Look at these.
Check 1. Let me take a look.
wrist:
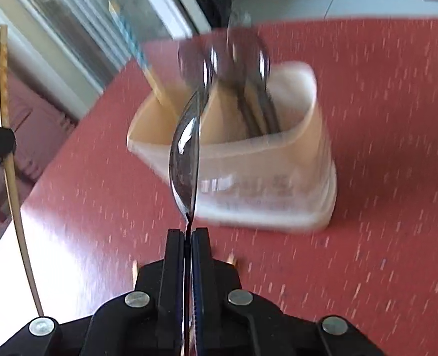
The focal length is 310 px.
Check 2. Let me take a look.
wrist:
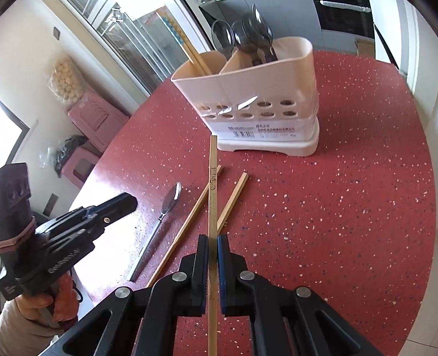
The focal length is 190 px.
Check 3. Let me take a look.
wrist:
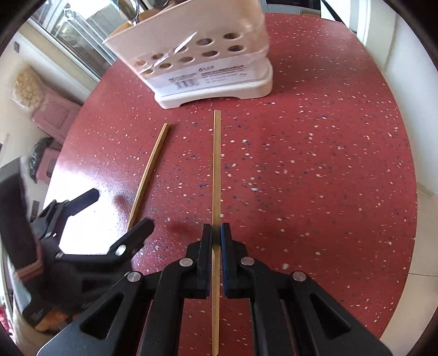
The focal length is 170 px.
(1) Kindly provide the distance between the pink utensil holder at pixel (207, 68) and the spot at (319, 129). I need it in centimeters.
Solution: 12.0 cm
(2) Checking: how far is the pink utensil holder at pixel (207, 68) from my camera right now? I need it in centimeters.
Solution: 12.9 cm
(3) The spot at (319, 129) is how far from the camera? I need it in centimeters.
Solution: 13.2 cm
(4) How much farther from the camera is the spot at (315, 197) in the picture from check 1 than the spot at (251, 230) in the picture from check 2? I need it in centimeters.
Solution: 4.7 cm
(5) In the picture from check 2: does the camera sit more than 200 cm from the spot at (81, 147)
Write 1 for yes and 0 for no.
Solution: 0
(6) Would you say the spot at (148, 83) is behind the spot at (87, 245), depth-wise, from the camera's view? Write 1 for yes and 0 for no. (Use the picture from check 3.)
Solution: 0
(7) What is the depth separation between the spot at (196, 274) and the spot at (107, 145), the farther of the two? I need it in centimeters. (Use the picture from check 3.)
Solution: 16.2 cm
